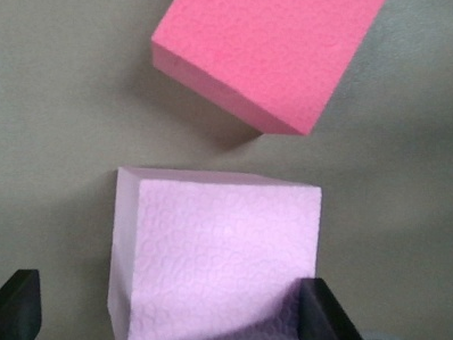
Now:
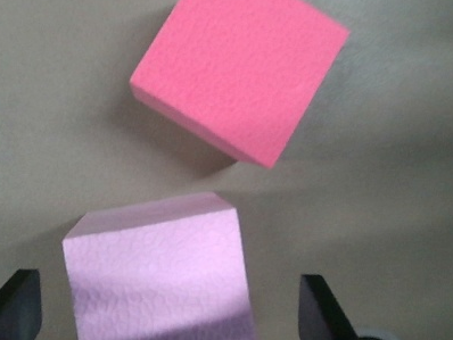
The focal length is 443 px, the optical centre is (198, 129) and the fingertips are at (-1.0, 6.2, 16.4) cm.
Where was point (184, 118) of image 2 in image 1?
[211, 81]
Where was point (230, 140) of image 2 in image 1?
[262, 104]
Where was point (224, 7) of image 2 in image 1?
out of view
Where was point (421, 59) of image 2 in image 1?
out of view
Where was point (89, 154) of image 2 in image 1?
[104, 126]
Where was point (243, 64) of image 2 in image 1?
[276, 20]
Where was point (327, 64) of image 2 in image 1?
[368, 20]
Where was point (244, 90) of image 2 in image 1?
[277, 49]
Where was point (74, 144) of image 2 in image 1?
[89, 116]
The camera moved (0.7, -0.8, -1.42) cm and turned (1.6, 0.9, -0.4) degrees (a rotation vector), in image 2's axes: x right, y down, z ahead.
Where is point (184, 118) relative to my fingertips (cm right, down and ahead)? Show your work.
In image 1: (211, 81)
Lens distortion: small
With the camera's turn undone = (211, 81) rotated by (-1.6, -0.9, 0.4) degrees = (204, 94)
Parallax in y = 94 - 118 = -24 px
Pixels from centre = 94 - 129 = -35 px
Depth = (focal length * move down - pixels from centre * move ahead) / parallax = (443 * (-0.8) - (-35) * (-1.42)) / (-24) = (-354.4 - 49.7) / (-24) = -404.1 / (-24) = 16.8 cm
Right of the camera = (x - centre x) * depth / focal length = (184 - 198) * 16.8 / 443 = -0.5 cm
Down from the camera = (y - centre y) * depth / focal length = (118 - 129) * 16.8 / 443 = -0.4 cm
Offset = (right, down, depth) - fingertips = (-0.5, -0.4, 16.8) - (-1.0, 6.2, 16.4) = (0.5, -6.6, 0.4) cm
Would the fingertips close on that exact spot? no
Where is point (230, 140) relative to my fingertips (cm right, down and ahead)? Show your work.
In image 1: (262, 104)
Lens distortion: small
With the camera's turn undone = (262, 104) rotated by (-1.6, -0.9, 0.4) degrees = (255, 117)
Parallax in x = 255 - 230 = 25 px
Pixels from centre = 255 - 198 = 57 px
Depth = (focal length * move right - pixels from centre * move ahead) / parallax = (443 * 0.7 - 57 * (-1.42)) / 25 = (310.1 - (-80.94)) / 25 = 391.04 / 25 = 15.6 cm
Right of the camera = (x - centre x) * depth / focal length = (230 - 198) * 15.6 / 443 = 1.1 cm
Down from the camera = (y - centre y) * depth / focal length = (140 - 129) * 15.6 / 443 = 0.4 cm
Offset = (right, down, depth) - fingertips = (1.1, 0.4, 15.6) - (-1.0, 6.2, 16.4) = (2.1, -5.8, -0.8) cm
Would the fingertips close on that exact spot? no
